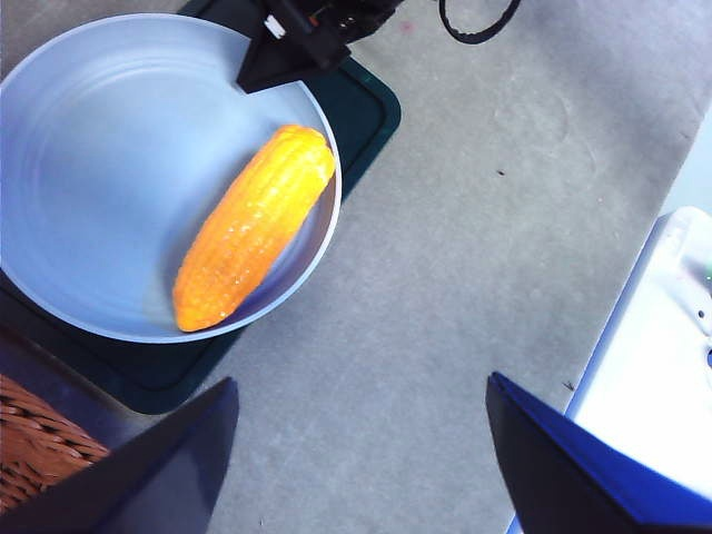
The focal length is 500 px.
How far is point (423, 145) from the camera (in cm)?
38.1
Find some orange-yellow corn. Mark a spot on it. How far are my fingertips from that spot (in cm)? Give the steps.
Where the fingertips would meet: pixel (368, 389), depth ≈ 12.3 cm
Orange-yellow corn: pixel (254, 223), depth ≈ 28.3 cm
Ahead = object depth − fingertip depth = 28.3 − 12.3 = 16.0 cm
Right of the fingertips ≈ -6.3 cm
Down from the fingertips ≈ -5.5 cm
Straight-line distance = √(ahead² + right² + down²) = √(16.0² + (-6.3)² + (-5.5)²) = 18.1 cm
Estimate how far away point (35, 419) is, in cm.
23.5
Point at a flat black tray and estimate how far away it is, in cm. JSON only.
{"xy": [373, 106], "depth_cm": 37.4}
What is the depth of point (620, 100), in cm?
43.5
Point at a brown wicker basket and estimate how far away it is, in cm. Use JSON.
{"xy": [33, 439], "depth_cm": 23.9}
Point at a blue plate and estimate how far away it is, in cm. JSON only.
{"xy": [101, 167], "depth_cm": 31.6}
